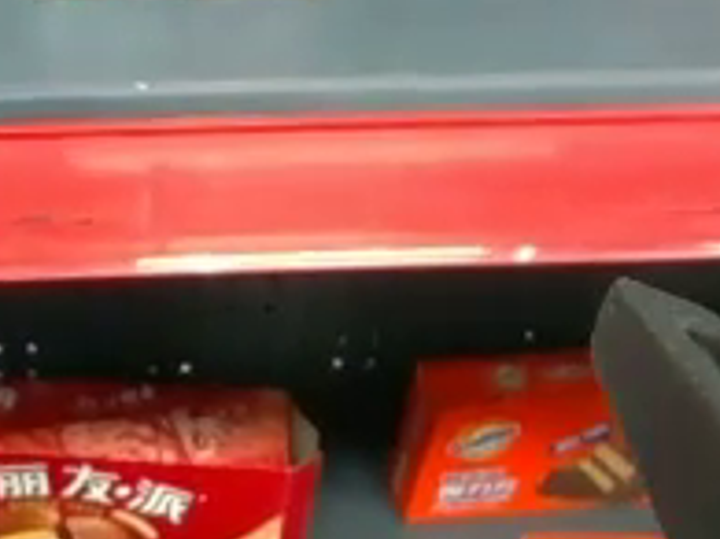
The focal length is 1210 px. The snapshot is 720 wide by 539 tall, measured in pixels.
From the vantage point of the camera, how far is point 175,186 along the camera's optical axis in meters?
0.318

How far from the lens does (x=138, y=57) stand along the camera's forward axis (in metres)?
0.330

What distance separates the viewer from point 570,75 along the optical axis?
347 mm

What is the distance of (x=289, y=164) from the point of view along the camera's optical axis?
12.77 inches

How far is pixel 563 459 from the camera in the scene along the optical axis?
764 mm

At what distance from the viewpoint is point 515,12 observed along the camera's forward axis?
0.375 meters

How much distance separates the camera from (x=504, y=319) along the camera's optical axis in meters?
0.833

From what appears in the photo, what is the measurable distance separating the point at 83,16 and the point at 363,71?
0.082 m

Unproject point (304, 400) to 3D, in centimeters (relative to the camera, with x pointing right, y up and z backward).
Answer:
(-4.0, -8.8, -82.7)

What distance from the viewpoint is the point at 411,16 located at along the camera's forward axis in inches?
14.42

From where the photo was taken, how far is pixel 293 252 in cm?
33.2

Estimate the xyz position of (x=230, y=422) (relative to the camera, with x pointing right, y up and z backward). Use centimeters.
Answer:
(-7.0, -8.2, -64.8)

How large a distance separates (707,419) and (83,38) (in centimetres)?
25.8

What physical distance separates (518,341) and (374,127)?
0.536m

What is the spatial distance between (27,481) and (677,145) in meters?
0.398

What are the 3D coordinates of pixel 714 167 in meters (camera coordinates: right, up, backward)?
(0.090, 0.026, -0.357)
